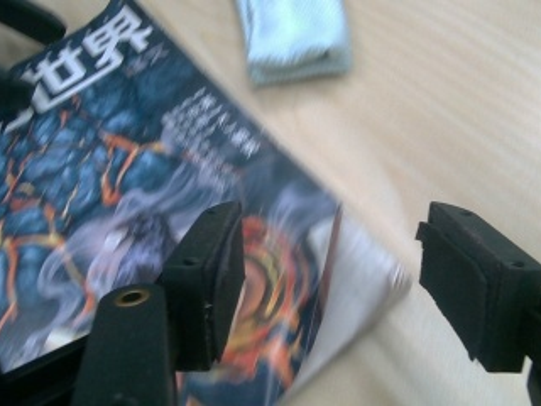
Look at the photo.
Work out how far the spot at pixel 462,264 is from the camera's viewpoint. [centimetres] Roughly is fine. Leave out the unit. 7
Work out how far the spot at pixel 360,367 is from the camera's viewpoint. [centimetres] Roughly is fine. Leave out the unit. 13
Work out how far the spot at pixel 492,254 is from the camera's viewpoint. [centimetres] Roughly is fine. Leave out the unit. 7
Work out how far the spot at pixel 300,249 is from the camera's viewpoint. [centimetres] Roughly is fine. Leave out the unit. 16
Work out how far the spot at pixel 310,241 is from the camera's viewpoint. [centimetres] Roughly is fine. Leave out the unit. 16
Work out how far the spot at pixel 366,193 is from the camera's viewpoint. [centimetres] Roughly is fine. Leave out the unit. 17
